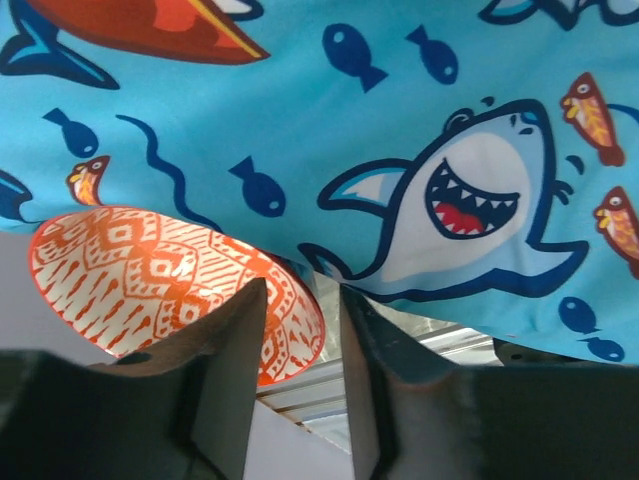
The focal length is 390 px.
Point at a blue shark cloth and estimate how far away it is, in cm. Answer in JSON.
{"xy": [301, 131], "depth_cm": 9.0}
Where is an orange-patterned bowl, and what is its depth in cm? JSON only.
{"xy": [131, 271], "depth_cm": 19.1}
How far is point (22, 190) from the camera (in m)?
0.10
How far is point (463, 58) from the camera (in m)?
0.09
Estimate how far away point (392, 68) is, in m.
0.09
